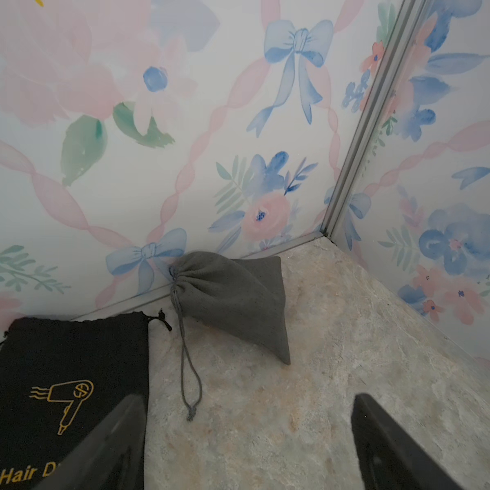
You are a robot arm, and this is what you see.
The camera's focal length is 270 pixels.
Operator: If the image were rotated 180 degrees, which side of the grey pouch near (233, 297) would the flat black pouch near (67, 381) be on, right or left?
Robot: right
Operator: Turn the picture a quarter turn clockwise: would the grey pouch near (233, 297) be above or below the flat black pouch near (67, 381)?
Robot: below
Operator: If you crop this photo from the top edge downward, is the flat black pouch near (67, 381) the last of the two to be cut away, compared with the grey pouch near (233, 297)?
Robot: yes
